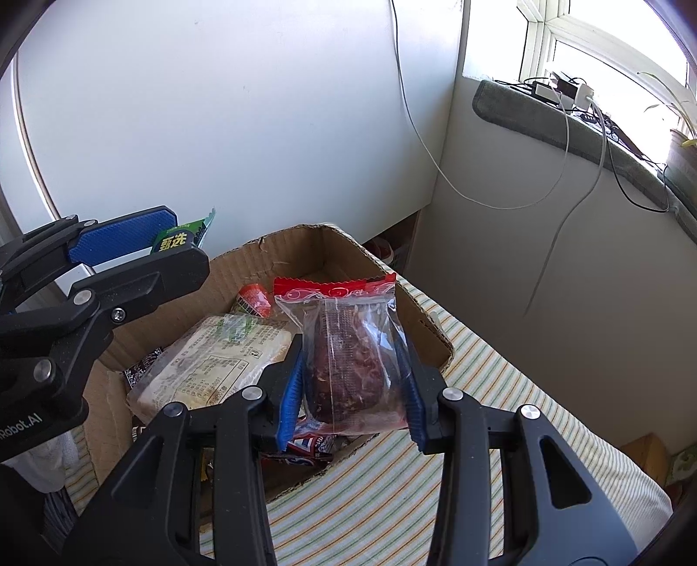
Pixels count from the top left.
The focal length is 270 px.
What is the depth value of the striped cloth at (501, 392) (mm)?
187 millimeters.
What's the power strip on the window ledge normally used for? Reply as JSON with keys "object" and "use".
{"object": "power strip", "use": "plugging several electrical devices into one outlet"}
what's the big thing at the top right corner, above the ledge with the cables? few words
a white-framed window
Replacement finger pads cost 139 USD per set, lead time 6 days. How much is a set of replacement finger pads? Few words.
139 USD
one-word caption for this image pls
Gripping
